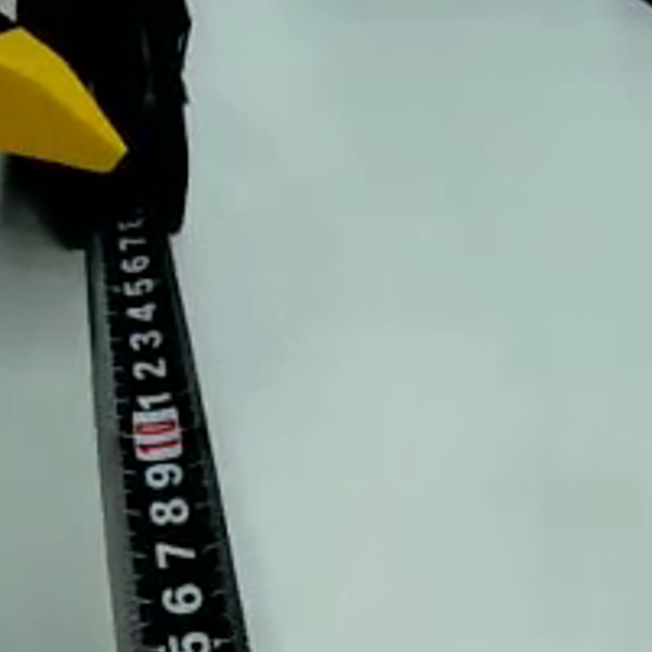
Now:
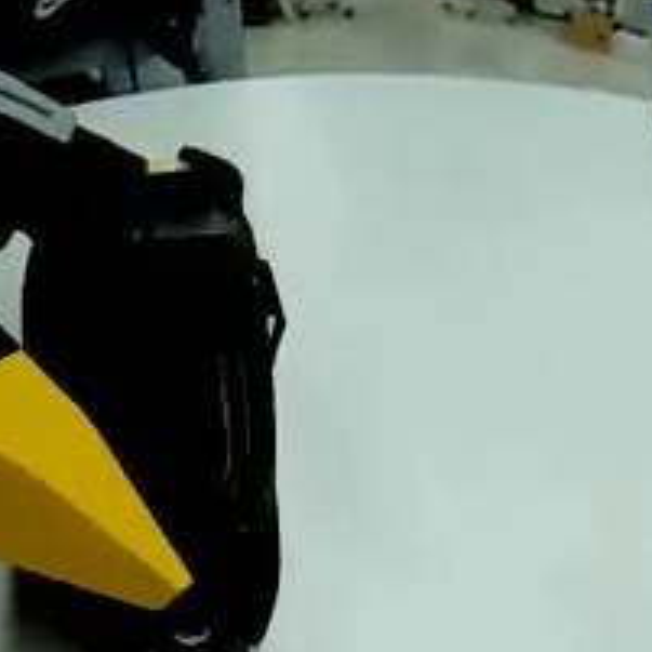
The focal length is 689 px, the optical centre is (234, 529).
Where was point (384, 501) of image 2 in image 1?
[283, 169]
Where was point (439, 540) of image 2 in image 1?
[324, 190]
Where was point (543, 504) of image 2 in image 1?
[410, 173]
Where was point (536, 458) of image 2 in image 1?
[408, 148]
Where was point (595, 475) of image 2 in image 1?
[457, 160]
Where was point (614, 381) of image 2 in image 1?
[483, 109]
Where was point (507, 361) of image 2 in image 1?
[392, 93]
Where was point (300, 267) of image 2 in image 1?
[230, 39]
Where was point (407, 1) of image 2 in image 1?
out of view
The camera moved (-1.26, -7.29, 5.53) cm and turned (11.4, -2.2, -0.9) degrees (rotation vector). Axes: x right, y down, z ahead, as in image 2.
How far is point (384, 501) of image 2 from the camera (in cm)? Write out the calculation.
Same point in image 1: (283, 169)
Lens distortion: too large to triangulate
Depth by eye ≈ 18.2 cm
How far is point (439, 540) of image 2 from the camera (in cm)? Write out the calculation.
Same point in image 1: (324, 190)
Lens distortion: too large to triangulate
Depth by eye ≈ 17.4 cm
